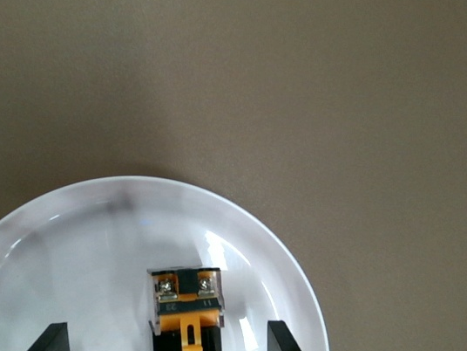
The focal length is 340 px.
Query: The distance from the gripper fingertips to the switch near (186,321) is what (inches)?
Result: approx. 1.5 inches
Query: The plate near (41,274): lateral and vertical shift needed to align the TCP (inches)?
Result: left: 2.3 inches, then up: 1.1 inches
